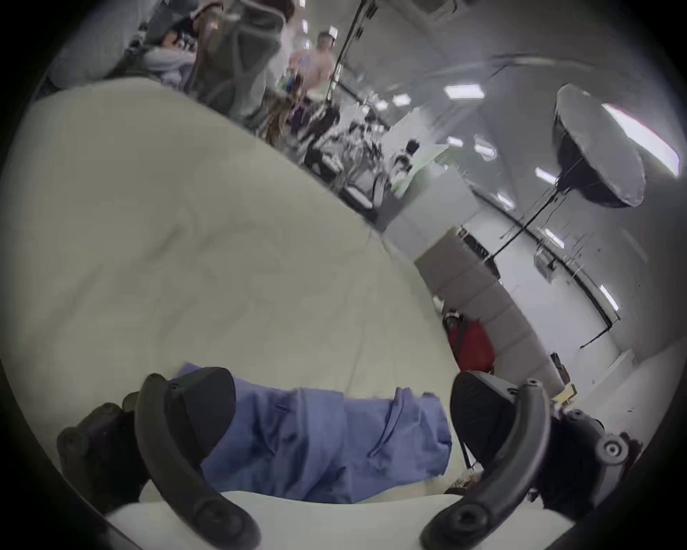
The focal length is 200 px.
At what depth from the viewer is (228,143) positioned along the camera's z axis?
51.9 cm

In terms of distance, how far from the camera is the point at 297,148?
3.782 m

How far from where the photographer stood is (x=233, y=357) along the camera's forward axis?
0.637 ft

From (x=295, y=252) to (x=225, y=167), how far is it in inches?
12.25

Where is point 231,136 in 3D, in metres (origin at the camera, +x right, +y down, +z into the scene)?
(-0.431, -0.534, 0.583)

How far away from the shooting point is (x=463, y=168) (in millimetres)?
5585

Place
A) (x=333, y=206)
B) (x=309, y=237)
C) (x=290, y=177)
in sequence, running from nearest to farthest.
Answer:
(x=309, y=237) → (x=290, y=177) → (x=333, y=206)

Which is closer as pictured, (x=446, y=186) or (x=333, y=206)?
(x=333, y=206)

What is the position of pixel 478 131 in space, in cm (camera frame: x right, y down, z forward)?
(437.4, -469.7, 458.3)

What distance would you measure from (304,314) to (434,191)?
331.4 centimetres

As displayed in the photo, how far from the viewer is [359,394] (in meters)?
0.289

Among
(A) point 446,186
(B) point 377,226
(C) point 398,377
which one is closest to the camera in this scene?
(C) point 398,377

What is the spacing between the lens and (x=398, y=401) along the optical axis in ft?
0.798

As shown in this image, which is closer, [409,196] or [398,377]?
[398,377]

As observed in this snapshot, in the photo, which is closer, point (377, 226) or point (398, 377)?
point (398, 377)

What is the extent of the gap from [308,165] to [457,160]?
526.5 centimetres

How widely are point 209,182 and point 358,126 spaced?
11.758 feet

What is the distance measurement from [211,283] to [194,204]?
0.166 metres

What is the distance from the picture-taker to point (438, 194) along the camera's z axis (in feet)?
9.619

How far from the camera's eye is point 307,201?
0.686 meters

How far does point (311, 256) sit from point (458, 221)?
3.548 meters

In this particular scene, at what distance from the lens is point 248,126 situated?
1038 mm

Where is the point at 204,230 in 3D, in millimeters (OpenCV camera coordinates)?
(-219, -71, 268)
